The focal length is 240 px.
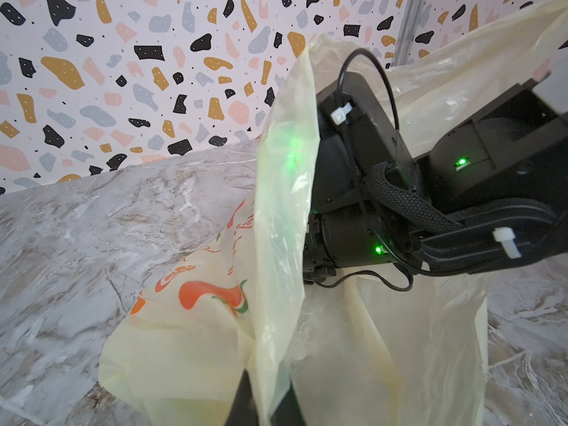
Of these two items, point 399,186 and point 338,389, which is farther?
point 338,389

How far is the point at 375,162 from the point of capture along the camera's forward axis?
142 mm

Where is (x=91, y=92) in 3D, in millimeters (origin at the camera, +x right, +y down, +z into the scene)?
(-391, -227, 469)

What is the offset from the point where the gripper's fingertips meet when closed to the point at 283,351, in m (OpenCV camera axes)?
(0.007, -0.016, -0.020)

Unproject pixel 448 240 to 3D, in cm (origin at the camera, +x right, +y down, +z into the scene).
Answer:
(8.7, 1.4, 13.3)

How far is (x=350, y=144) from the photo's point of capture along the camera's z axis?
141mm

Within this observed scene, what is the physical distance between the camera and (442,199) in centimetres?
14.1

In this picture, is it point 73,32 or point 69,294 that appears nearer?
point 69,294

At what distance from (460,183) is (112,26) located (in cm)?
59.7

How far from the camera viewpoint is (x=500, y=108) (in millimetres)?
143

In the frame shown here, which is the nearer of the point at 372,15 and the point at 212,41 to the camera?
the point at 212,41

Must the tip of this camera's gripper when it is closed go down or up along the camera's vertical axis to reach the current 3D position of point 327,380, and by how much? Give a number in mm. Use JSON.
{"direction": "down", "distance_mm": 108}

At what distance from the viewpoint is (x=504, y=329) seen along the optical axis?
29.4 cm

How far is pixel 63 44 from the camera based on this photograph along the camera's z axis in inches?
16.43

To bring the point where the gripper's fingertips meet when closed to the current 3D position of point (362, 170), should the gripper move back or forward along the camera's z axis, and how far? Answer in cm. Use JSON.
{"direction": "forward", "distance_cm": 5.7}

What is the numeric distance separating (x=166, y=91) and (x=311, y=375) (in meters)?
0.58

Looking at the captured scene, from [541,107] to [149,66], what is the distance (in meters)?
0.60

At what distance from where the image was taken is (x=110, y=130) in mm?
517

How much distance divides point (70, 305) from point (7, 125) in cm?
39.5

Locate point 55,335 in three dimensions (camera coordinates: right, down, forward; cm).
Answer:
(-27.8, 13.8, 26.3)

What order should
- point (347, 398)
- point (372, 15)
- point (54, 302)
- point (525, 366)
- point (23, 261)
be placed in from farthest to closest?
point (372, 15) > point (23, 261) > point (54, 302) > point (525, 366) > point (347, 398)

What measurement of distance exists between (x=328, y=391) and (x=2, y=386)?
0.34 m

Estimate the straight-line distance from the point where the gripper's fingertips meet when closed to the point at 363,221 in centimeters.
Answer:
10.7

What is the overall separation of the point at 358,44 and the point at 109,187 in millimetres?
709

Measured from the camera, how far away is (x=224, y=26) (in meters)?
0.52

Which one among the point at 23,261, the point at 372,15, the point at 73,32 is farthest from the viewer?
the point at 372,15

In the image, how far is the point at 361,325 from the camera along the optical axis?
0.28 m
